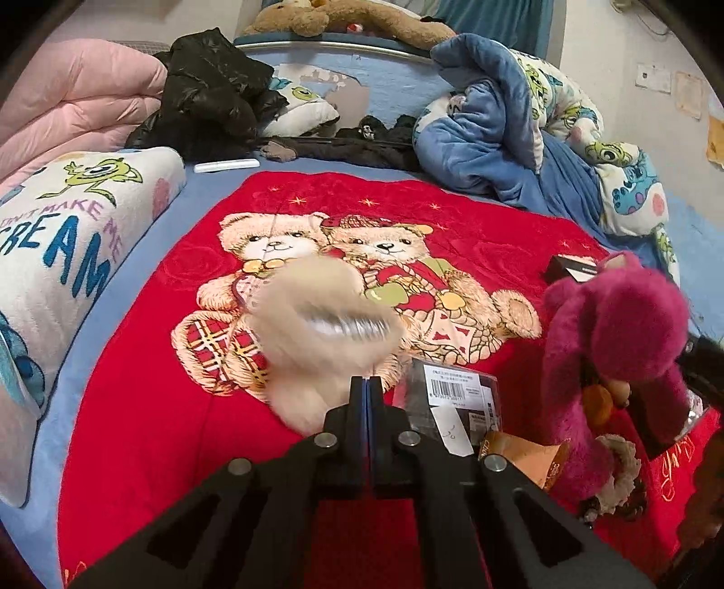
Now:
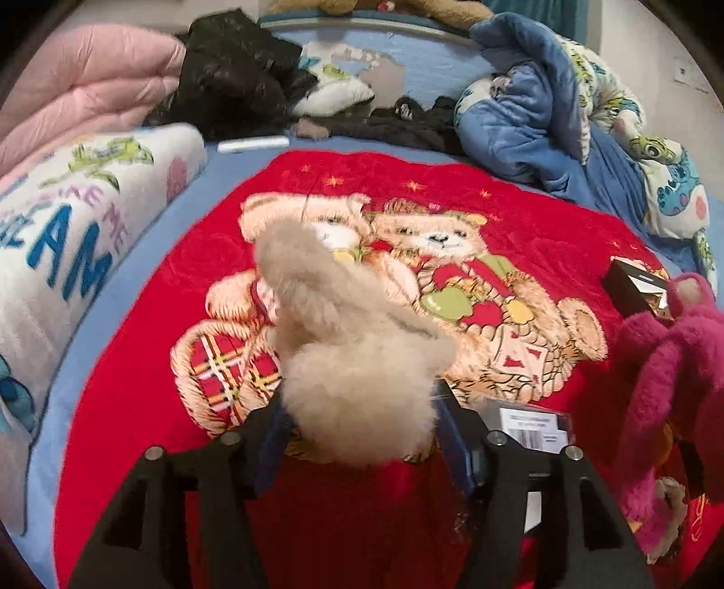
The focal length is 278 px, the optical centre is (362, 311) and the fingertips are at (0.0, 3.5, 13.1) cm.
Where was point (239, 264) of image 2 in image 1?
[221, 269]
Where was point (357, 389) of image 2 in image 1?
[305, 351]
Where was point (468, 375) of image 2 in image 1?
[400, 345]
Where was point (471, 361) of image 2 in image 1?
[404, 335]
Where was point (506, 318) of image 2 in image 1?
[437, 305]
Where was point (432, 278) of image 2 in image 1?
[376, 276]
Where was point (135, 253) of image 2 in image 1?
[127, 262]
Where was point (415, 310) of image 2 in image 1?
[359, 300]
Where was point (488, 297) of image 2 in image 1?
[423, 290]
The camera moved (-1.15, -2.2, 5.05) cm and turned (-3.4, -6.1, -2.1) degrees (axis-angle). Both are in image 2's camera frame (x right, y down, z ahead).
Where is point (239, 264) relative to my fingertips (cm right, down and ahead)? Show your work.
In image 1: (221, 269)
Lens distortion: too large to triangulate
Depth by eye ≈ 19.4 cm
Right of the camera ≈ -9.4 cm
Down from the camera ≈ -3.5 cm
Offset = (right, down, depth) - fingertips = (-9.4, -3.5, 19.4) - (0.0, 3.5, 13.1) = (-9.4, -7.0, 6.3) cm
If I closed now, would that point be between the fingertips? no
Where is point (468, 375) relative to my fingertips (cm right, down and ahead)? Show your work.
In image 1: (400, 345)
Lens distortion: too large to triangulate
Depth by eye ≈ 14.7 cm
Right of the camera ≈ 6.0 cm
Down from the camera ≈ 3.7 cm
Offset = (right, down, depth) - fingertips = (6.0, 3.7, 14.7) - (0.0, 3.5, 13.1) = (6.0, 0.2, 1.6) cm
If I closed now, would that point be between the fingertips? no
